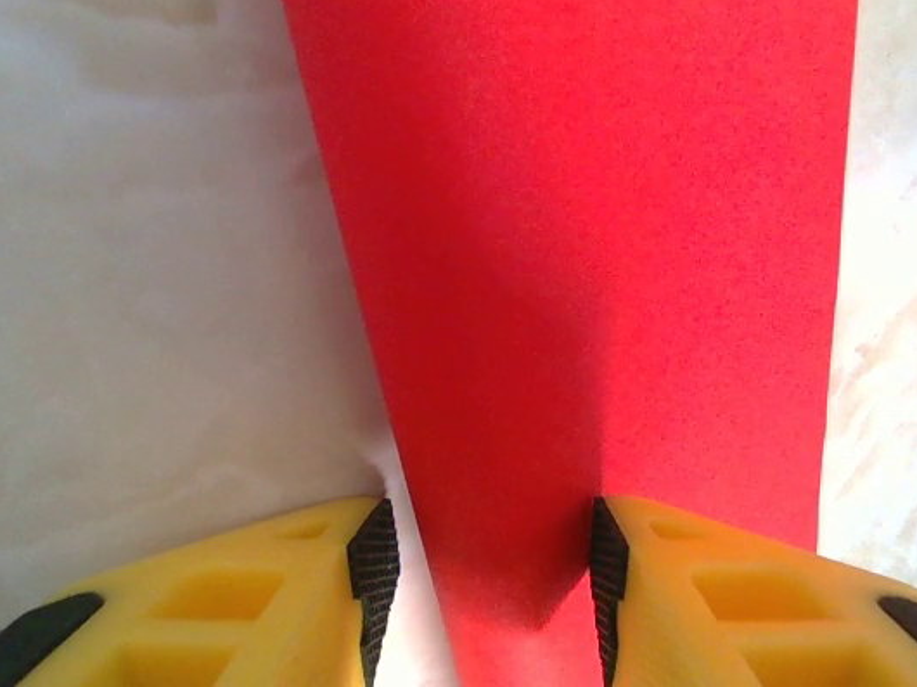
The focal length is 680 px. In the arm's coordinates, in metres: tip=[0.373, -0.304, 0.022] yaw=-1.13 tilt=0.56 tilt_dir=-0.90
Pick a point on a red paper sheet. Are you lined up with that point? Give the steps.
Red paper sheet: pixel (577, 64)
Spot straight below the gripper: (478, 514)
Offset right in the picture: about 0.014 m
Offset up in the picture: about 0.060 m
Picture right, in the arm's axes = (cos(yaw), sin(yaw)) = (cos(-1.13), sin(-1.13)) = (0.427, -0.904)
Picture up, in the arm's axes = (-sin(yaw), cos(yaw)) = (0.904, 0.427)
Move = offset right * picture right + offset up * picture up = 0.014 * (0.427, -0.904) + 0.060 * (0.904, 0.427) = (0.060, 0.013) m
Target = tip + move = (0.373, -0.304) + (0.060, 0.013) = (0.433, -0.291) m
Distance to move = sqrt(0.060^2 + 0.013^2) = 0.061 m
Lined up (within 0.02 m)? 0.061 >= 0.02, so no
